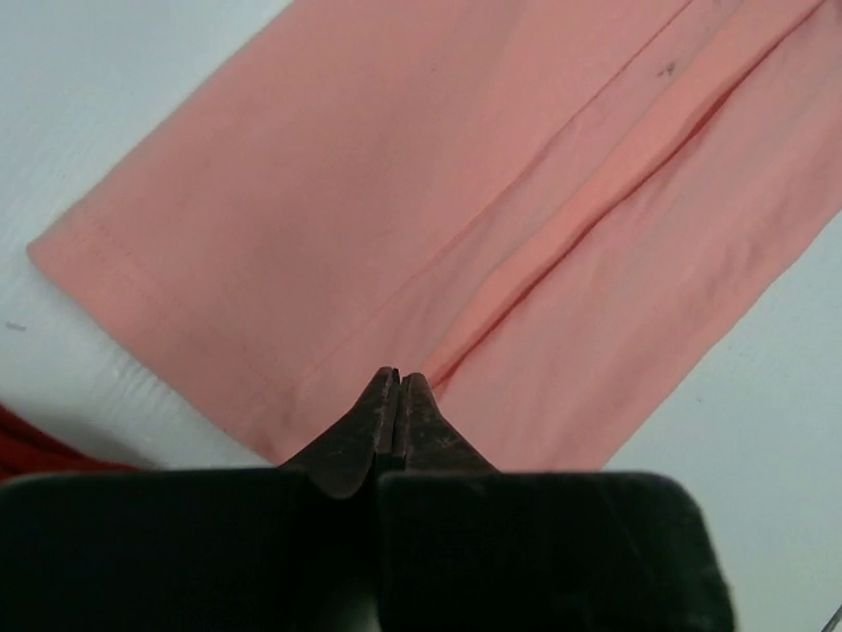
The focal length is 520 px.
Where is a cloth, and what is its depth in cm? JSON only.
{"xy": [524, 203], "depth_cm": 21.9}
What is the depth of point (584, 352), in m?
0.237
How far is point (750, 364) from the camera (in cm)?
26.8
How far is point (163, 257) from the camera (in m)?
0.183
